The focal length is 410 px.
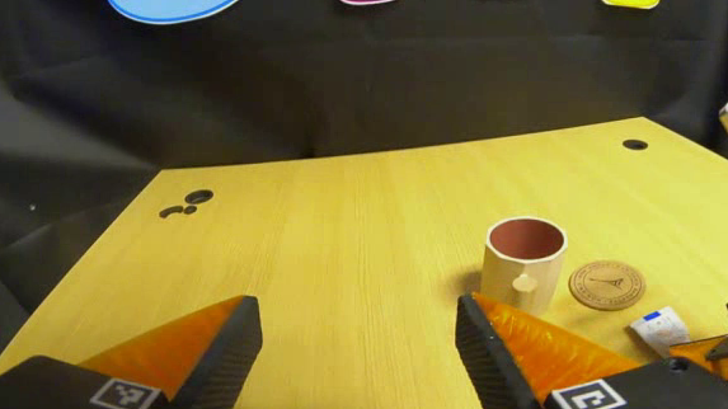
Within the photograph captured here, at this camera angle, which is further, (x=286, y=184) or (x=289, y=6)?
(x=286, y=184)

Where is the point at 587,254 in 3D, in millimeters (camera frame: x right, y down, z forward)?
(272, 83, 449)

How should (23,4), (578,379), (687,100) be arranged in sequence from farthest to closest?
(687,100) > (23,4) > (578,379)

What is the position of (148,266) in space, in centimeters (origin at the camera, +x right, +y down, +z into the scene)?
(-28.7, 10.8, 49.3)

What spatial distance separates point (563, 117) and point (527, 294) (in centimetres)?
53.9

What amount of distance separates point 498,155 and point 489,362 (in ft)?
2.108

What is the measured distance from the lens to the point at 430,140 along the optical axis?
29.72 inches

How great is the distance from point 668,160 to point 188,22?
893 mm

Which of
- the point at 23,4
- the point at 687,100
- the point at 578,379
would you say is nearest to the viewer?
the point at 578,379

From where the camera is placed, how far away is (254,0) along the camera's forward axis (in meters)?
0.539

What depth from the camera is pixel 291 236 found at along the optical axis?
546 mm

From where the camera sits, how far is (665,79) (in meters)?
0.670

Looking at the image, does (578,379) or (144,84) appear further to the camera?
(144,84)

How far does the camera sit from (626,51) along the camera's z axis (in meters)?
0.628

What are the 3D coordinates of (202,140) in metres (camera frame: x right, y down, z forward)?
(-0.293, -0.122, 0.689)

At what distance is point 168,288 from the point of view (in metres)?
0.455

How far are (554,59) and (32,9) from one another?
967mm

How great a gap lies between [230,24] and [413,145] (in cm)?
41.2

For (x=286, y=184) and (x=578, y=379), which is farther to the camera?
(x=286, y=184)

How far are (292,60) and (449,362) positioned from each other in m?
0.541

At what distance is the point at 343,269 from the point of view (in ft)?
1.581

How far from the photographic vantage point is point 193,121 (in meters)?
0.661

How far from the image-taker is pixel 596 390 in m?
0.078
